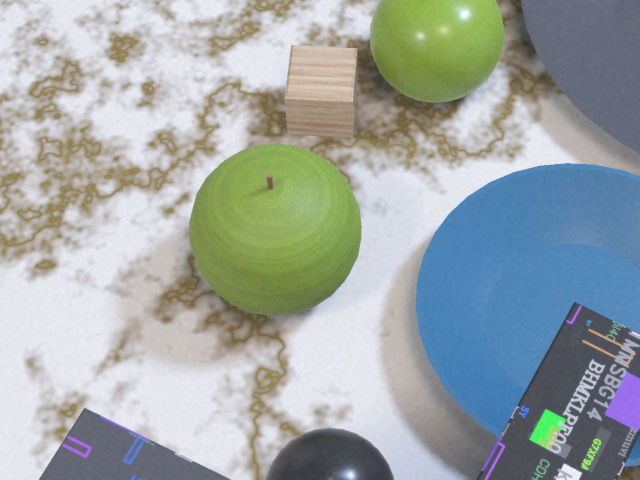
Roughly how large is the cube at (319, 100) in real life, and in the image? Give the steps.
Physical size: about 4.6 cm
Opposite edges: (318, 135), (323, 47)
Apparent size = sqrt((323 - 318)^2 + (135 - 47)^2) = 88 px
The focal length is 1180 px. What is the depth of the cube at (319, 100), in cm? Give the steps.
Distance from the camera = focal length * physical size / apparent size = 1180 * 4.6 / 88 = 61.7 cm
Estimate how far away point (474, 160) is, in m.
0.620
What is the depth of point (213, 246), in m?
0.529
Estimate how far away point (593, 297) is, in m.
0.574
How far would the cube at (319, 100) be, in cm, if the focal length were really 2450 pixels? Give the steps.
Distance from the camera = focal length * physical size / apparent size = 2450 * 4.6 / 88 = 128.1 cm
